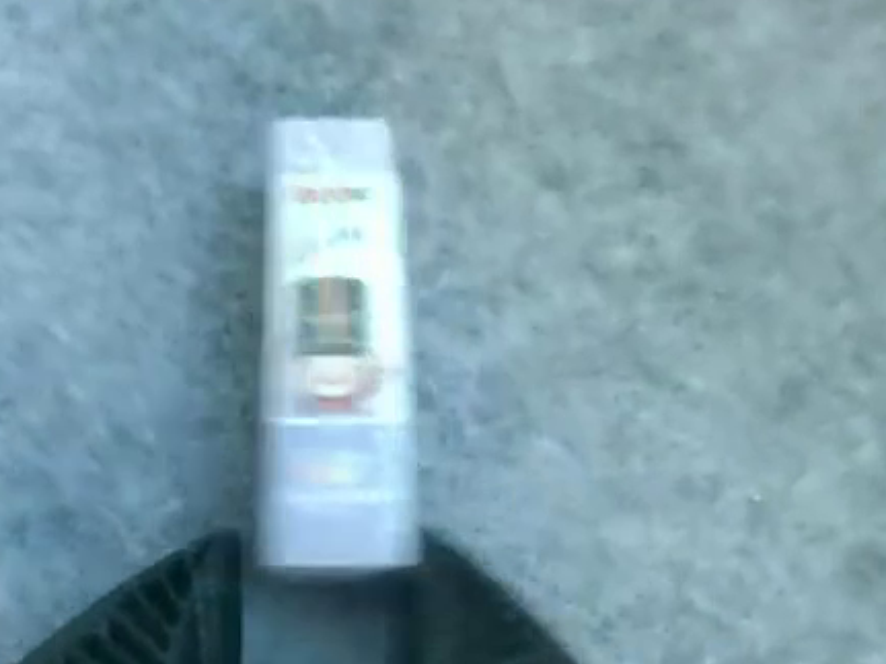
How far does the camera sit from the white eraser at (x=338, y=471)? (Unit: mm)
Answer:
Depth: 121 mm.
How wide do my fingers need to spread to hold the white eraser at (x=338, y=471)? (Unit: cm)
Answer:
About 2.0 cm across.
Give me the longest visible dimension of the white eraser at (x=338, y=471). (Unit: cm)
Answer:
around 6.5 cm
